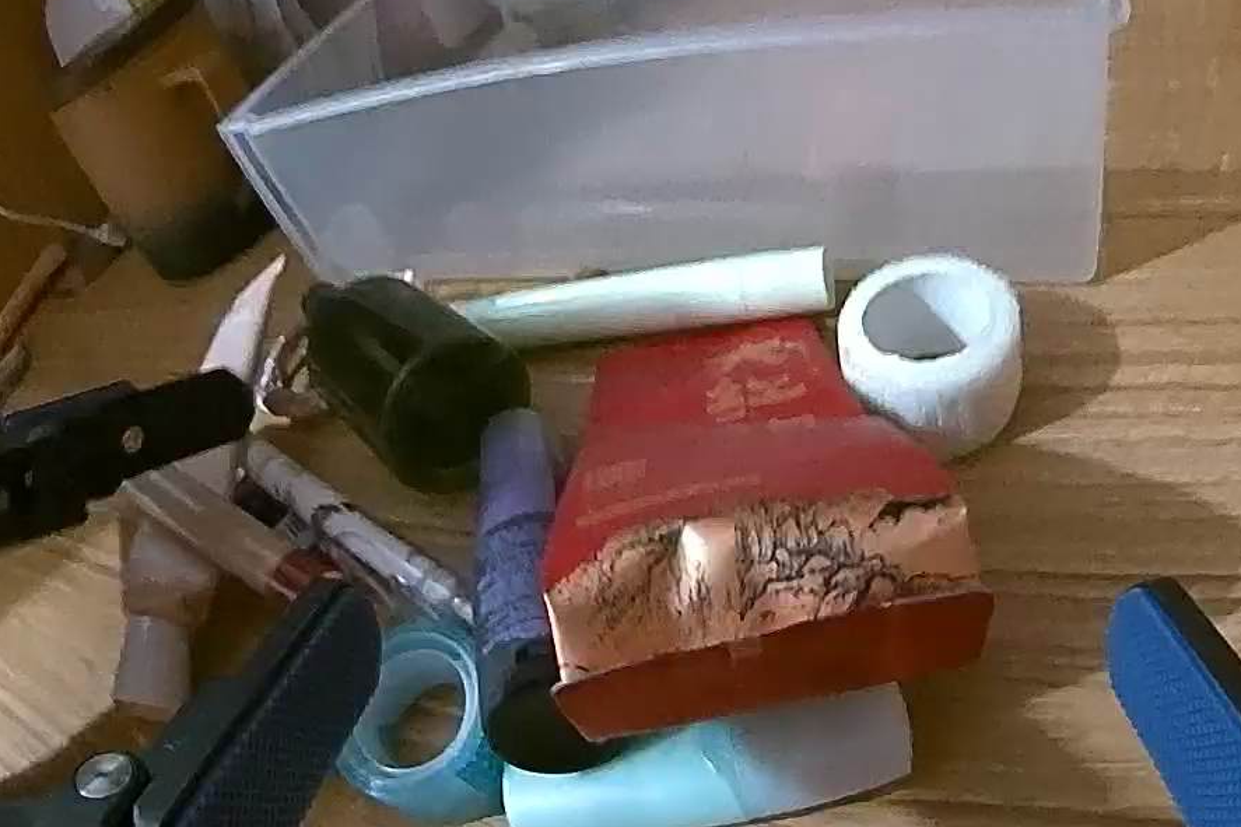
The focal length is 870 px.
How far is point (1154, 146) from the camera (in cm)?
23.0
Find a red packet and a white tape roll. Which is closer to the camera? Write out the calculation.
Red packet: at (753, 539), depth ≈ 10.7 cm
White tape roll: at (932, 330), depth ≈ 18.6 cm
Compare the depths: 10.7 < 18.6
Closer: red packet
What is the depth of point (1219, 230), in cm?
20.0
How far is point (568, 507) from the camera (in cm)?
12.5
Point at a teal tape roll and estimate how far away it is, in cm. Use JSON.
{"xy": [442, 791], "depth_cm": 13.5}
